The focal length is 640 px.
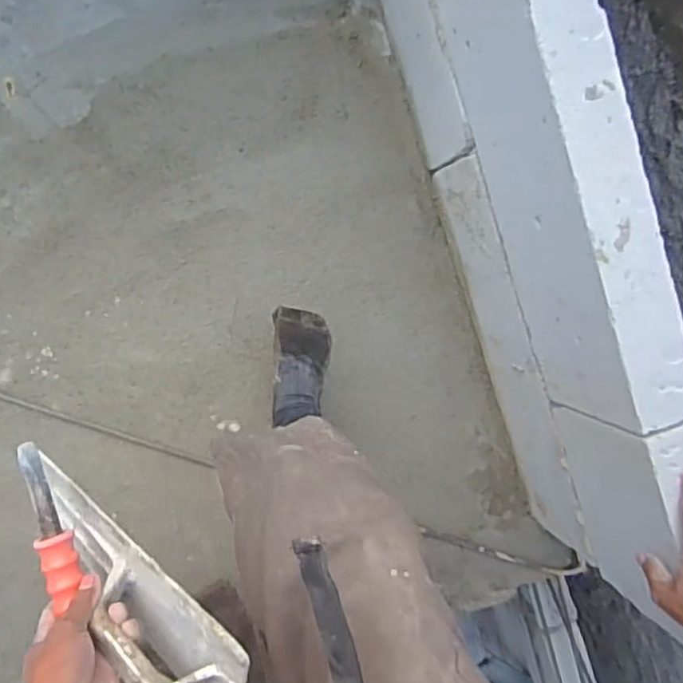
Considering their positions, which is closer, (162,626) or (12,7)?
(162,626)

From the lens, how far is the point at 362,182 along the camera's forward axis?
1034 mm

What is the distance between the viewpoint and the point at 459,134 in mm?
873

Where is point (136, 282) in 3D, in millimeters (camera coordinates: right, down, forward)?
(-330, -95, 995)

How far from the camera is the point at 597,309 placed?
0.704 meters

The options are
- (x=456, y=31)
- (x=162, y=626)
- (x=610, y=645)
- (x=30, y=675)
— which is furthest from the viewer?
(x=610, y=645)

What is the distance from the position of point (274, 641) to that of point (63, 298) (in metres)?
0.636

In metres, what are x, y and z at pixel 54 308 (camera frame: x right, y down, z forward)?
(-0.457, -0.054, 0.980)

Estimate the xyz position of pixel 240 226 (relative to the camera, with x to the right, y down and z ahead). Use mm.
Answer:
(-164, -186, 1010)

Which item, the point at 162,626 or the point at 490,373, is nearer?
the point at 162,626

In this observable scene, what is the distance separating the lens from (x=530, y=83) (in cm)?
67.3

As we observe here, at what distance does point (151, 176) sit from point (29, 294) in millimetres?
269

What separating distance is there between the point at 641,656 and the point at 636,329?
6.729 feet

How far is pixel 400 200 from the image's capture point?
1049 millimetres

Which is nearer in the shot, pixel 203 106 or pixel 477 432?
pixel 203 106

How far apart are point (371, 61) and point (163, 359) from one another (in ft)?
1.905

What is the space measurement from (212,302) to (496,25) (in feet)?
1.852

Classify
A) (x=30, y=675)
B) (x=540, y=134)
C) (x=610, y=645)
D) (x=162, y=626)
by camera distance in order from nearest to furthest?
(x=30, y=675) < (x=162, y=626) < (x=540, y=134) < (x=610, y=645)

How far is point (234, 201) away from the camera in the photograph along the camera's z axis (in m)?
1.003

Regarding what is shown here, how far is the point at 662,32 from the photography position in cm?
109.8

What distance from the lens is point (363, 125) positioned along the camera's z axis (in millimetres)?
1025

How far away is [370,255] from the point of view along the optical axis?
1045 millimetres

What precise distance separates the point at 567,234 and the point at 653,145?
677mm
